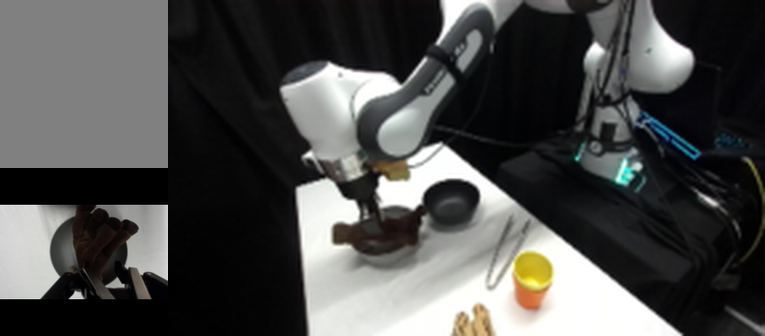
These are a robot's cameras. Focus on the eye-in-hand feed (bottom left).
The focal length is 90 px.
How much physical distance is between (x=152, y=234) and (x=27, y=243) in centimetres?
35.0

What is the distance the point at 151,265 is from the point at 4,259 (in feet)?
1.47

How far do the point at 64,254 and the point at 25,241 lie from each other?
0.13 metres

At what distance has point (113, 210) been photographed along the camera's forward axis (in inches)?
9.05

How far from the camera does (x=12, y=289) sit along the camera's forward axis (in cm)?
31.5

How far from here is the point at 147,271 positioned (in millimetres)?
257

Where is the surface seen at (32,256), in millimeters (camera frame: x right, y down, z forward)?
(-160, 12, 280)

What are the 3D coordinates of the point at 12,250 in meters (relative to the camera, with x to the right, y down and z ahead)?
(-0.223, -0.009, 0.281)

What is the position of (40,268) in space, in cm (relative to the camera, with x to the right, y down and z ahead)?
(-13.7, 5.0, 28.7)

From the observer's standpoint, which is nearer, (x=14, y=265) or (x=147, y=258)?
(x=147, y=258)

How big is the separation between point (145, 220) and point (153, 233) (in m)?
0.04

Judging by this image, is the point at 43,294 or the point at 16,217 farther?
the point at 43,294

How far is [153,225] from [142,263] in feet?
0.34

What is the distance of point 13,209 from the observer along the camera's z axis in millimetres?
253

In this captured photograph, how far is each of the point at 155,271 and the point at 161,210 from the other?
15.9cm

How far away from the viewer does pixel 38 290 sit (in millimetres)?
306

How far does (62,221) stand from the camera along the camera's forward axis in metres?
0.25

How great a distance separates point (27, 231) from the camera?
10.38 inches

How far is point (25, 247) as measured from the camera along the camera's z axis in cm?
27.5

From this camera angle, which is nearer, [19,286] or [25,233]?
[25,233]

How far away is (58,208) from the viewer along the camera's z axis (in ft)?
0.79
